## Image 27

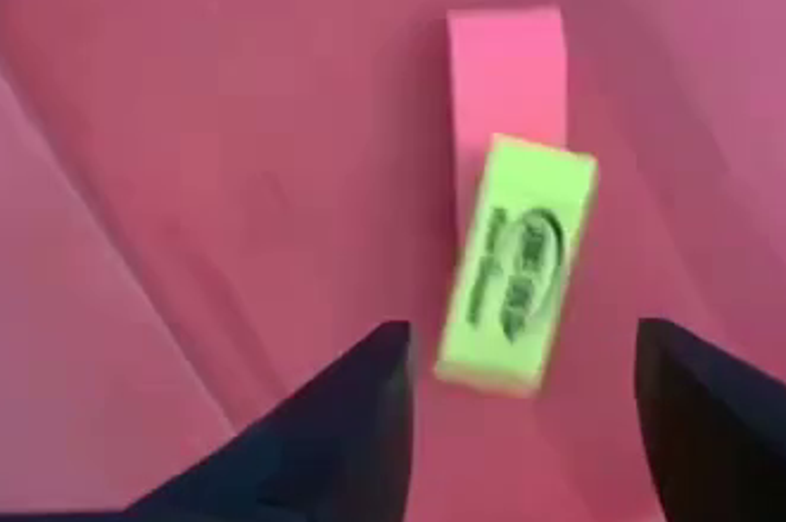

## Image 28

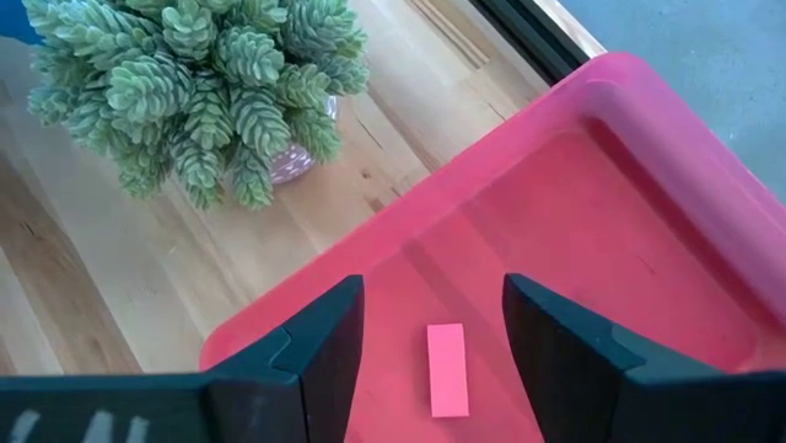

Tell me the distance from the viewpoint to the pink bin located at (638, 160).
238 mm.
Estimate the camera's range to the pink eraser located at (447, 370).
230 mm.
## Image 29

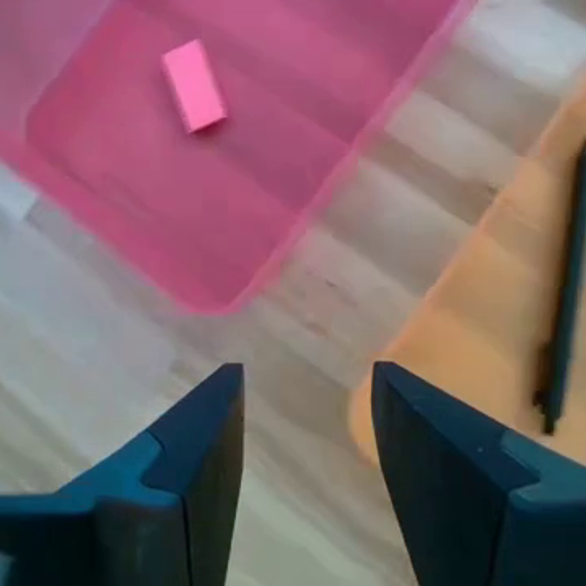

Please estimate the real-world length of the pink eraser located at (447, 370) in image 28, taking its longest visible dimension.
51 mm.
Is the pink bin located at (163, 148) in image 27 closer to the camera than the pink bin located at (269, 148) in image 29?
Yes.
